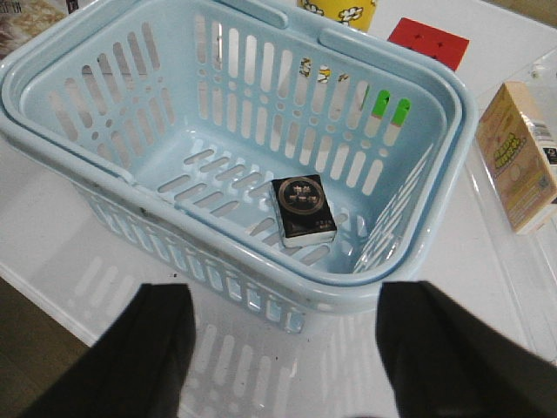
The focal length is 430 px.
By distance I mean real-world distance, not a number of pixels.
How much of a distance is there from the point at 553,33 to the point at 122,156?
69.6cm

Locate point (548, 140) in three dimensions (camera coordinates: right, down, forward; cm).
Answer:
(27.6, -5.9, 43.8)

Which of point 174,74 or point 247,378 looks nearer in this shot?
point 247,378

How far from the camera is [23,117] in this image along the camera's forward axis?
27.9 centimetres

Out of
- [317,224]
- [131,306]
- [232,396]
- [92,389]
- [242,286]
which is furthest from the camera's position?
[317,224]

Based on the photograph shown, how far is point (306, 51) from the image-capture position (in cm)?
37.4

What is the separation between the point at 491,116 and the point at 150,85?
0.390 m

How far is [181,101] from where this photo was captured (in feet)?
1.576

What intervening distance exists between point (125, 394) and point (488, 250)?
1.528ft

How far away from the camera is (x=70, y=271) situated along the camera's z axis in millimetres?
418

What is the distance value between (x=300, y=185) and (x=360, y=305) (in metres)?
0.231

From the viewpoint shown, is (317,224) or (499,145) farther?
(499,145)

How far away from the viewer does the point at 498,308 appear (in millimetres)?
427

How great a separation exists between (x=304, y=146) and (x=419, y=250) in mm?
243

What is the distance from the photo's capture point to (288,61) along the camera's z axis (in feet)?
1.324

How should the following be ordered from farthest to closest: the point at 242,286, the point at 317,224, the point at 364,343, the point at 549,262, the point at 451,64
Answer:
the point at 451,64 → the point at 549,262 → the point at 317,224 → the point at 364,343 → the point at 242,286

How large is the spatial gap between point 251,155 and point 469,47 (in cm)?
40.6

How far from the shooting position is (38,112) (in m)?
0.319

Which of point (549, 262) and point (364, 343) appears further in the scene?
point (549, 262)

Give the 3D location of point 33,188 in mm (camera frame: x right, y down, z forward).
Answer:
(-261, -11, 466)

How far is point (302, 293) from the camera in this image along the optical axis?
229 millimetres

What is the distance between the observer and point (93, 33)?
1.162 ft

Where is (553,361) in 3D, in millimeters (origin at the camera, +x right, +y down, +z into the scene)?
(256, 150, 398)
